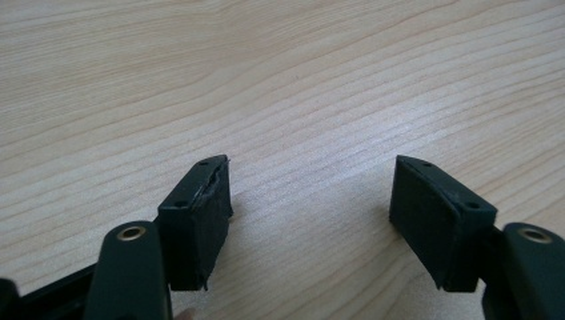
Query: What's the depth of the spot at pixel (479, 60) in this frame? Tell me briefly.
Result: Looks like 149 millimetres.
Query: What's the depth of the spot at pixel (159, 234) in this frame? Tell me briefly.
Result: Looks like 67 millimetres.
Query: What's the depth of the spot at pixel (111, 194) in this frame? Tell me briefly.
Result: Looks like 113 millimetres.
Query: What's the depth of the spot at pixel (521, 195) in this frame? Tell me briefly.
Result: Looks like 112 millimetres.
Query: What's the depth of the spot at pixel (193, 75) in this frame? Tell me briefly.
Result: Looks like 145 millimetres.
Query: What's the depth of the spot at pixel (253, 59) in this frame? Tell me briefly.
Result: Looks like 150 millimetres.
